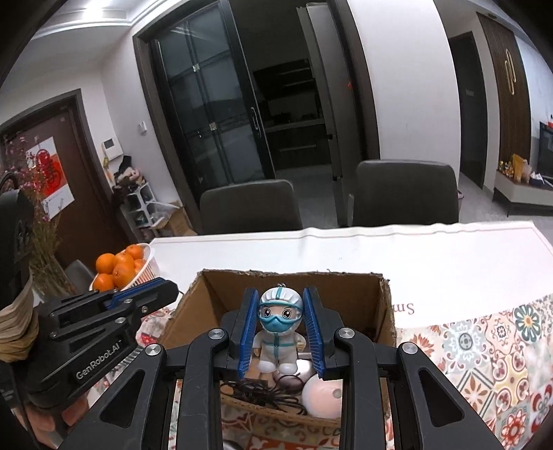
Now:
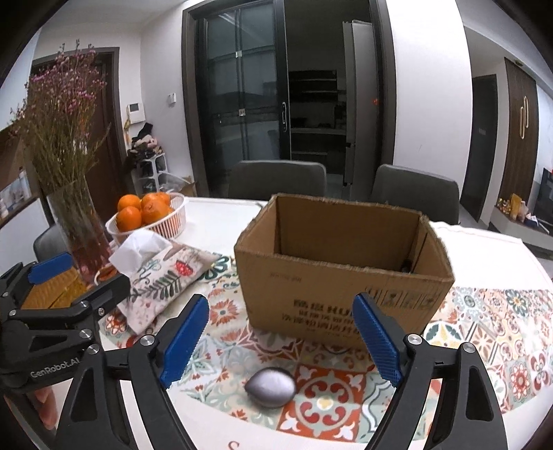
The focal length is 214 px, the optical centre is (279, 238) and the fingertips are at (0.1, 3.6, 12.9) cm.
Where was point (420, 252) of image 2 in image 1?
[382, 321]
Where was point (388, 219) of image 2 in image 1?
[336, 285]
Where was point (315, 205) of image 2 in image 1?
[244, 279]
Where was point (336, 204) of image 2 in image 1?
[265, 277]
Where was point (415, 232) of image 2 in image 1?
[378, 295]
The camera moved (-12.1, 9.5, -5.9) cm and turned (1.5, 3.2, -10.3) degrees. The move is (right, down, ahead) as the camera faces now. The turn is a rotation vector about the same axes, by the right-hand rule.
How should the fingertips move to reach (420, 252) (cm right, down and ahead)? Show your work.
In image 1: (382, 321)
Lens distortion: too large to triangulate
Estimated depth ≈ 25.6 cm
Right of the camera ≈ 20.0 cm
Down from the camera ≈ 2.0 cm
Offset = (right, down, depth) - fingertips = (20.0, 2.0, 25.6) - (0.1, 3.6, 12.9) = (19.9, -1.6, 12.7) cm
If I closed now, would that point be between the fingertips? no
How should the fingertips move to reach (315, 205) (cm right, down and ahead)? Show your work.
In image 1: (244, 279)
Lens distortion: small
Without the rotation = (244, 279) rotated by (-1.5, -3.2, 10.3) degrees = (224, 277)
Parallax in x = 224 - 315 = -91 px
Pixels from centre = 224 - 279 = -55 px
Depth = (focal length · move right - pixels from centre · move ahead) / parallax = (214 · (-12.1) - (-55) · (-5.9)) / (-91) = (-2589.4 - 324.5) / (-91) = -2913.9 / (-91) = 32.0 cm
Right of the camera ≈ 5.4 cm
Down from the camera ≈ -5.1 cm
Offset = (right, down, depth) - fingertips = (5.4, -5.1, 32.0) - (0.1, 3.6, 12.9) = (5.3, -8.7, 19.1) cm
If I closed now, would that point be between the fingertips? no
